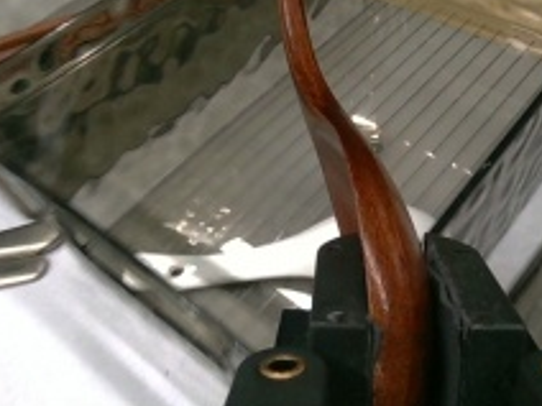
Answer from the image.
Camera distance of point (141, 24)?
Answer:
Around 26.5 cm.
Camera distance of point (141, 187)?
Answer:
Around 28.1 cm.
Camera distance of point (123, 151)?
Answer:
Around 29.3 cm.
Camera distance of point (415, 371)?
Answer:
Around 7.7 cm.
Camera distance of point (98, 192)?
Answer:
Around 28.3 cm.
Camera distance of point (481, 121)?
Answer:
Around 26.7 cm.
